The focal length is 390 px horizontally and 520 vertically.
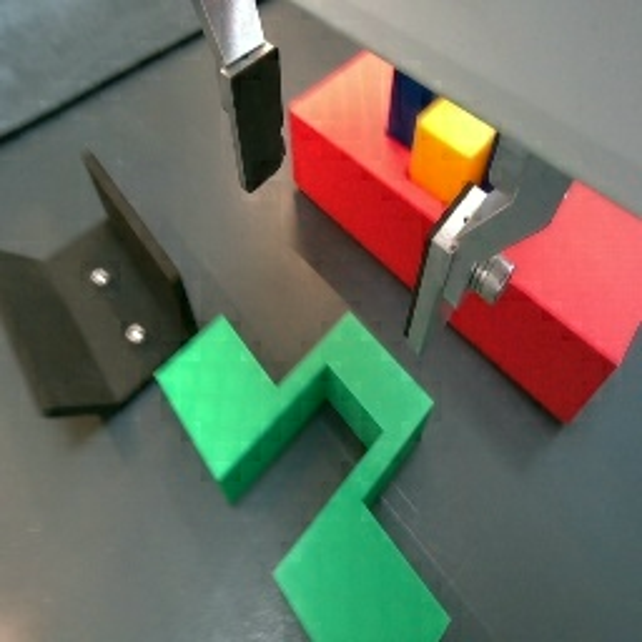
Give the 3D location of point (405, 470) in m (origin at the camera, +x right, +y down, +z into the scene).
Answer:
(0.050, 0.062, 0.216)

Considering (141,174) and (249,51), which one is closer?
(249,51)

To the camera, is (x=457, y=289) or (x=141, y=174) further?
(x=141, y=174)

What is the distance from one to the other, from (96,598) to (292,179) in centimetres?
25.1

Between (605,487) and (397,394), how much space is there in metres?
0.121

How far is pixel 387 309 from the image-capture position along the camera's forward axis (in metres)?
0.265

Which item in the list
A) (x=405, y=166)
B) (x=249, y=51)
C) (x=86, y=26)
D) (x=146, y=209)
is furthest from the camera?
(x=86, y=26)

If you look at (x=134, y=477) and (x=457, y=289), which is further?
(x=134, y=477)

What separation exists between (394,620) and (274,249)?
19.8 centimetres

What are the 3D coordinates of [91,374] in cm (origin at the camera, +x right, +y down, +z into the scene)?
(-13.3, 2.5, 23.3)

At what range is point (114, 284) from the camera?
0.271 metres

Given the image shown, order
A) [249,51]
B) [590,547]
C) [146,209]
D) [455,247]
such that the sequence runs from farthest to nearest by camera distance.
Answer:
[146,209]
[590,547]
[249,51]
[455,247]

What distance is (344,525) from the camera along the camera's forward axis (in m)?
0.175

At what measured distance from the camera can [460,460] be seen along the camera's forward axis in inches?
8.57

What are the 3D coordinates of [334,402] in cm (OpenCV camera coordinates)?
(1.2, 3.6, 23.0)

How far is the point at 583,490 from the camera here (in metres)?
0.209

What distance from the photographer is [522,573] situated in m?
0.192

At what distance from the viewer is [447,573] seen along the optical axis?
192 millimetres

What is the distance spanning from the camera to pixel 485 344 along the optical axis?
239 millimetres

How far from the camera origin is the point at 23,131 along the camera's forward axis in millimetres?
366

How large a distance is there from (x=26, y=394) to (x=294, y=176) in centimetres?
21.7

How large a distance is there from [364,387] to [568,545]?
119 mm

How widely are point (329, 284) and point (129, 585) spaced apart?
0.581ft
